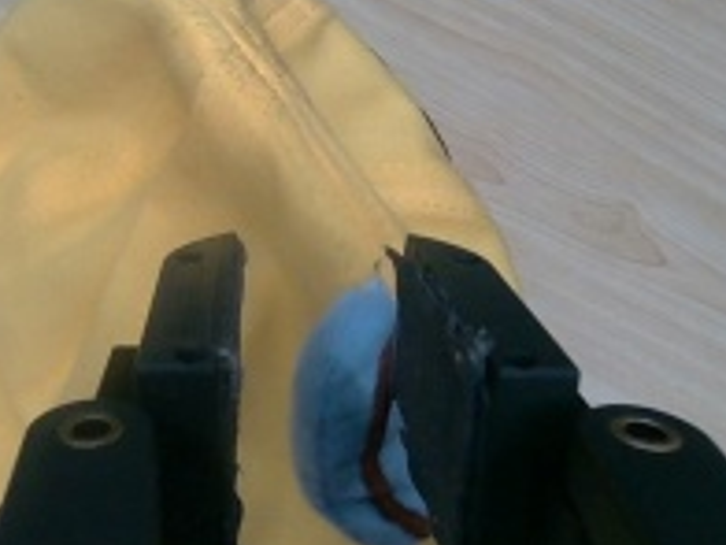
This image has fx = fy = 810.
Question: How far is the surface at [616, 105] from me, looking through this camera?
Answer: About 0.355m.

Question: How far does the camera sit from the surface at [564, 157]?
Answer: The camera is 0.335m from the surface at [564, 157].

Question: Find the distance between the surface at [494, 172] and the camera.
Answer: That's 0.323m.

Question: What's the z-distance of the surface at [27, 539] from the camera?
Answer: The surface at [27, 539] sits about 0.055m away.

